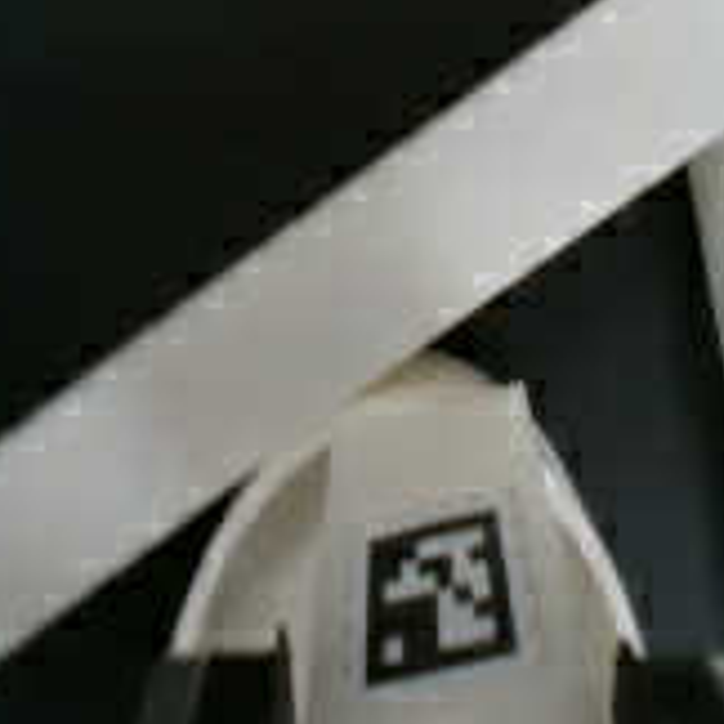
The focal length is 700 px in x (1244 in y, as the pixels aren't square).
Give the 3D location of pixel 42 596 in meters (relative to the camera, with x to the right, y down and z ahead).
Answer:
(-0.058, 0.024, 0.134)

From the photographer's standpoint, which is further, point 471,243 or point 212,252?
point 212,252

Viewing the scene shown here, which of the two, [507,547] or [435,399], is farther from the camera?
[435,399]

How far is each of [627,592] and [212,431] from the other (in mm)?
97

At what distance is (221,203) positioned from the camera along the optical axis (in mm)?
156

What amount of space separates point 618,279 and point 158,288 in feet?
0.334

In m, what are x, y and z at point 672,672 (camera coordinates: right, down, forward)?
(0.031, 0.018, 0.070)

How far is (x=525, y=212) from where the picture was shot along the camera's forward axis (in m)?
0.124

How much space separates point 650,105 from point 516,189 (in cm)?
2.5

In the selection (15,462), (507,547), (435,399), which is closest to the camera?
(507,547)

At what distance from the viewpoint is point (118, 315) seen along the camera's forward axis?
16.0 centimetres

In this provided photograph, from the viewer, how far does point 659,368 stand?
0.156 meters

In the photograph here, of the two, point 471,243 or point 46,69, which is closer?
point 471,243

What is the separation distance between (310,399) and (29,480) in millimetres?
51

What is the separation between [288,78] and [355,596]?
0.086m

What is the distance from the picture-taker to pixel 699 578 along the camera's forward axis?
160 mm

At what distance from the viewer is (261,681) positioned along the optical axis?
73 millimetres

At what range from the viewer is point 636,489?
159 millimetres

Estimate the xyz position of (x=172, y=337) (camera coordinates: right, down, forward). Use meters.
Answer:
(-0.034, -0.002, 0.128)

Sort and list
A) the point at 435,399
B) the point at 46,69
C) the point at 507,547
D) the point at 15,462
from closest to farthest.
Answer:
the point at 507,547
the point at 435,399
the point at 15,462
the point at 46,69

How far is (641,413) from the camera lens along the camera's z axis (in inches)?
6.18

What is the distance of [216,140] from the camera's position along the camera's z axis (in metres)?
0.155
